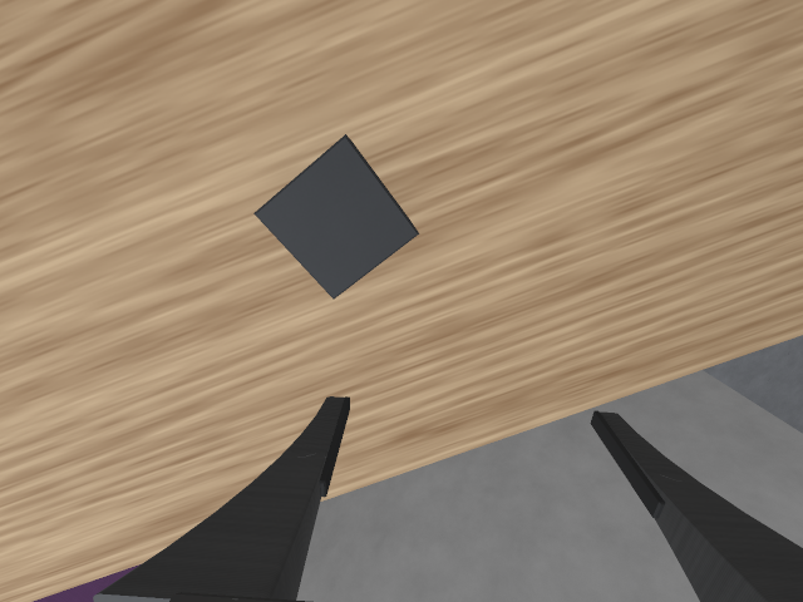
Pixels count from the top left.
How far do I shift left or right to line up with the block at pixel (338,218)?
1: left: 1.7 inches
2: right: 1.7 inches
1
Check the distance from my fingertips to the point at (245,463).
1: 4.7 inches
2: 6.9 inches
2
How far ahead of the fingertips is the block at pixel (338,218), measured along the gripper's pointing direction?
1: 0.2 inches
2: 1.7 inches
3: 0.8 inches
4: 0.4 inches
2
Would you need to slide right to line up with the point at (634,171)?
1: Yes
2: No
1
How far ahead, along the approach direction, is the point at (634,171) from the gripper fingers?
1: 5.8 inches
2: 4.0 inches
2
